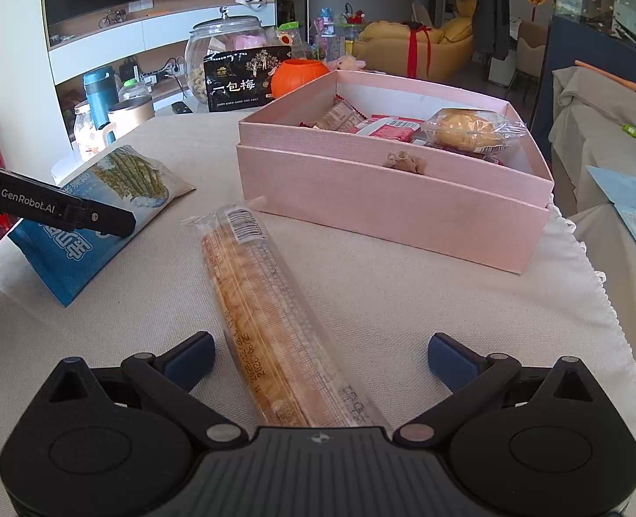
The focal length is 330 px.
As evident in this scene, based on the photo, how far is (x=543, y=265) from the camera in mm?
188

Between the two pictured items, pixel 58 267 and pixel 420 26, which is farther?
pixel 420 26

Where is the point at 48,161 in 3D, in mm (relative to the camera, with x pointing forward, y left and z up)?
(1212, 1400, 504)

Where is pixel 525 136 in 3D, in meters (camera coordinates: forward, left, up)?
(0.208, -0.164, 0.096)

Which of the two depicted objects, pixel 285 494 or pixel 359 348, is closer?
pixel 285 494

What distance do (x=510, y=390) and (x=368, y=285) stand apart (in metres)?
0.115

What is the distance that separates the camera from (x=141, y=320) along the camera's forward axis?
162 millimetres

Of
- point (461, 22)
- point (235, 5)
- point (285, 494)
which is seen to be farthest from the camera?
point (235, 5)

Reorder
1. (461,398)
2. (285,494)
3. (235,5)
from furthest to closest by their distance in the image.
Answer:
(235,5), (461,398), (285,494)

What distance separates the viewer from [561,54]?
1134mm

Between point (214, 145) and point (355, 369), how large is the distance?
11.23 inches

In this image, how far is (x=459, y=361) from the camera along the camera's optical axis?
10.3cm

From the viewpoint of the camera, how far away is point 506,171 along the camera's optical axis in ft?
0.493

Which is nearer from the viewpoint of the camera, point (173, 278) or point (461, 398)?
point (461, 398)

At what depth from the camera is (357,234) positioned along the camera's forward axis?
21.4 cm

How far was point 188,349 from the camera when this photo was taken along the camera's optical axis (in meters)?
0.112

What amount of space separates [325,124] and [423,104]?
11.6 cm

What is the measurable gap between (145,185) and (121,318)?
0.118m

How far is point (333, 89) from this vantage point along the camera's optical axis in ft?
1.076

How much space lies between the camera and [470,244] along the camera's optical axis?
18.5cm

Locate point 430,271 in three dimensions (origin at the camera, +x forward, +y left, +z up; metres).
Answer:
(0.188, -0.067, -0.008)

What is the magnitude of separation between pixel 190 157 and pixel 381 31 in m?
1.756

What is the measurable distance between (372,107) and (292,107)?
120 millimetres
